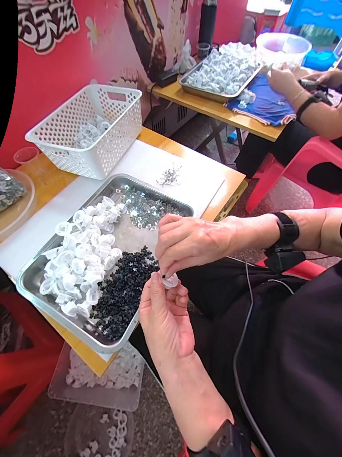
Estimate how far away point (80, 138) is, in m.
0.500
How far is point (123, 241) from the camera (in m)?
0.389
